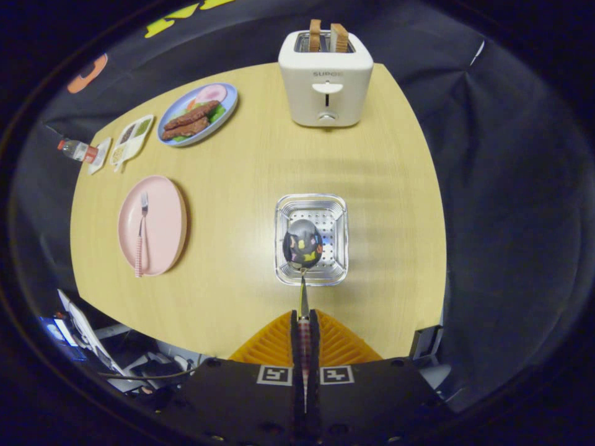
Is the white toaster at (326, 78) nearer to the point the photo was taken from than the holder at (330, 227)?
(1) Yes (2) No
1
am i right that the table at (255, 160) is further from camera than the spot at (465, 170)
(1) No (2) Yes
1
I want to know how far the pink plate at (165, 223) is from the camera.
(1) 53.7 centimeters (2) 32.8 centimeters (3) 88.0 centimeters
2
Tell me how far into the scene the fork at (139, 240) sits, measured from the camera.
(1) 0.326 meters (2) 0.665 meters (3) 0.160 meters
1
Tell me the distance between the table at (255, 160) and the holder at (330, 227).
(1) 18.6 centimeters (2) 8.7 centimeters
1
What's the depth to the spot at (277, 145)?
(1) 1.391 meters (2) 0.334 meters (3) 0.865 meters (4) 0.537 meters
2
